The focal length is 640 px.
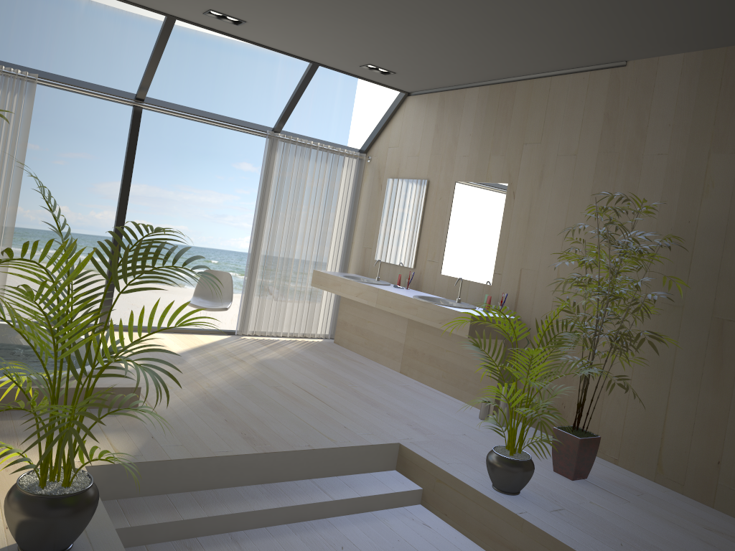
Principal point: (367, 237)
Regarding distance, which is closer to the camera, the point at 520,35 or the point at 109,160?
the point at 520,35

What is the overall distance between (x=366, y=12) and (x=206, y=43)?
1272 cm

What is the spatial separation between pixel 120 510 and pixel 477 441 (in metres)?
2.29

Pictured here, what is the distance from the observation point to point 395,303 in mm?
5488

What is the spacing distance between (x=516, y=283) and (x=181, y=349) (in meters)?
2.89

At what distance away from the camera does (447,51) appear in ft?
16.3

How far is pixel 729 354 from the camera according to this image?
3713 millimetres

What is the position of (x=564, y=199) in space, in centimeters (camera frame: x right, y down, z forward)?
(149, -29, 482)

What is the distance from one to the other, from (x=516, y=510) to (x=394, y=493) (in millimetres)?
727

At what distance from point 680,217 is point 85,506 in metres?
3.66

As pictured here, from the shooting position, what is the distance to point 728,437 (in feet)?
12.0

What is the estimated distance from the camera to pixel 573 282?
3.76m

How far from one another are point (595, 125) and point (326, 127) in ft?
42.1

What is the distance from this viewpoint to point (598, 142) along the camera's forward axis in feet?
15.2

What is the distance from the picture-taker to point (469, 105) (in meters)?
5.82

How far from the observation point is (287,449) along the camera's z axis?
353 centimetres

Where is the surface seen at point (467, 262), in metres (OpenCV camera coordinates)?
(0.88, 0.22, 5.59)

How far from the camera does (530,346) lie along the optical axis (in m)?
4.91

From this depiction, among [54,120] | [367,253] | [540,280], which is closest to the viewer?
[540,280]

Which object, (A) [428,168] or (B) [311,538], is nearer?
(B) [311,538]

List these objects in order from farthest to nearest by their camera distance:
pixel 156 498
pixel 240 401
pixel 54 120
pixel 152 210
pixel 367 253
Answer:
pixel 152 210
pixel 54 120
pixel 367 253
pixel 240 401
pixel 156 498

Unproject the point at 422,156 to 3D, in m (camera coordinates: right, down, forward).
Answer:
(0.54, -0.80, 6.30)

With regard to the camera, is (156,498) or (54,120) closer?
(156,498)
